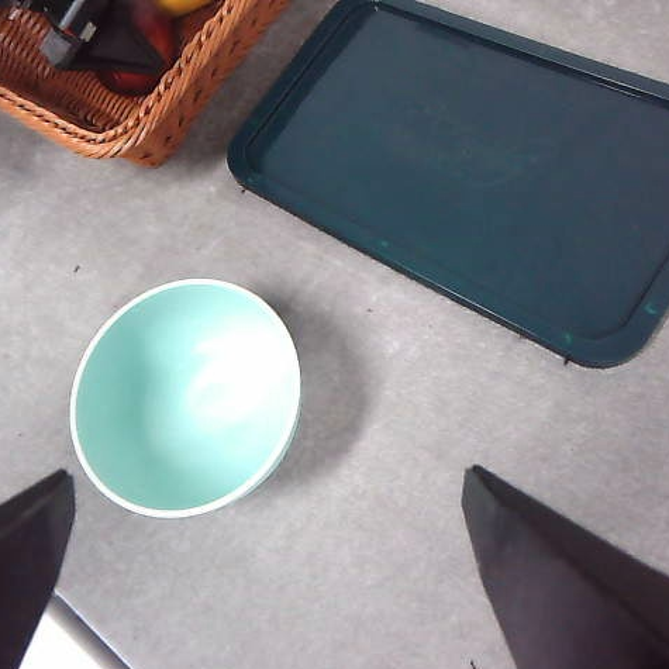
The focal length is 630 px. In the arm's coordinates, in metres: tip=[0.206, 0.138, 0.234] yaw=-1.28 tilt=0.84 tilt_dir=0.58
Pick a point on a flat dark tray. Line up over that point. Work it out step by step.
Flat dark tray: at (483, 157)
Spot straight below the gripper: (400, 573)
Offset right in the image ≈ 0.066 m
Offset up in the image ≈ 0.224 m
Image right, in the arm's axes = (cos(yaw), sin(yaw)) = (cos(-1.28), sin(-1.28)) = (0.287, -0.958)
Image up, in the arm's axes = (-sin(yaw), cos(yaw)) = (0.958, 0.287)
Move = offset right * image right + offset up * image up = 0.066 * (0.287, -0.958) + 0.224 * (0.958, 0.287) = (0.234, 0.001) m
New position = tip + move = (0.206, 0.138) + (0.234, 0.001) = (0.440, 0.139) m
Distance to move = sqrt(0.234^2 + 0.001^2) = 0.234 m
Lined up to begin with (within 0.02 m)? 0.234 >= 0.02, so no
